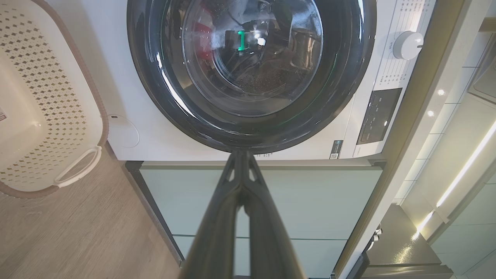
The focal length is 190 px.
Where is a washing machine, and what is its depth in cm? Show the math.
Location: (278, 72)
Endpoints: (113, 80), (409, 80)
Size in pixels = 409 − 113 = 296 px
Actual size ≈ 70.4 cm
Distance from the camera = focal length × actual size / size in pixels = 190 × 70.4 / 296 = 45.2 cm
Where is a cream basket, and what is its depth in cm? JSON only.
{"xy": [54, 121], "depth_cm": 40.5}
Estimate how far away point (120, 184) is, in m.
0.67
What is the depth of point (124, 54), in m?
0.43
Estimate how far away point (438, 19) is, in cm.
36.2
